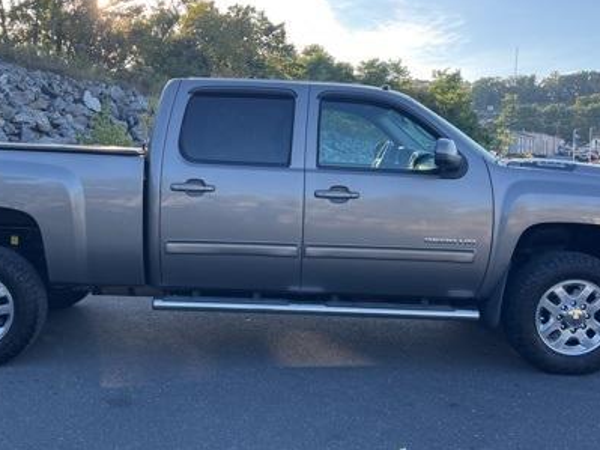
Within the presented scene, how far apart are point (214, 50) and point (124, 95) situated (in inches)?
390

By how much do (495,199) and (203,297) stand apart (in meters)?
2.20

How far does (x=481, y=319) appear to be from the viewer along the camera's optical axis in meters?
5.34

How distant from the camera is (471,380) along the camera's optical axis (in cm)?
504

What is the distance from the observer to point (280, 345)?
5.59 meters

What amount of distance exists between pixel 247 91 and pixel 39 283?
2.06m

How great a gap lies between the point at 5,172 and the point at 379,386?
9.73 feet

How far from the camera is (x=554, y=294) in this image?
5150 mm

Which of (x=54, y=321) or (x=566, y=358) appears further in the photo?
(x=54, y=321)

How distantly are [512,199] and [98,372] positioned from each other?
124 inches

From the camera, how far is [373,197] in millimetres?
4930

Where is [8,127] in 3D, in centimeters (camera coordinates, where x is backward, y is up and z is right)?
(-1944, 281, -839)

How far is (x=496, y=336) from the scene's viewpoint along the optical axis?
6.18 meters

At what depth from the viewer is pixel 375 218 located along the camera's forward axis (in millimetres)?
4934

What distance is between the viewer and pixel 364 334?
6000 mm

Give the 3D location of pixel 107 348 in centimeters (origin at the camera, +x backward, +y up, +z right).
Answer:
(-538, -97, -151)

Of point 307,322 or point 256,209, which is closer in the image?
point 256,209

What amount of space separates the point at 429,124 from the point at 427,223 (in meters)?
0.74

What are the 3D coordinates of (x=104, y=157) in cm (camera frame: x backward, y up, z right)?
(-480, 47, -137)

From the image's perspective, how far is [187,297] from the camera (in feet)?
16.8

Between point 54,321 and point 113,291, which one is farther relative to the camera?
point 54,321
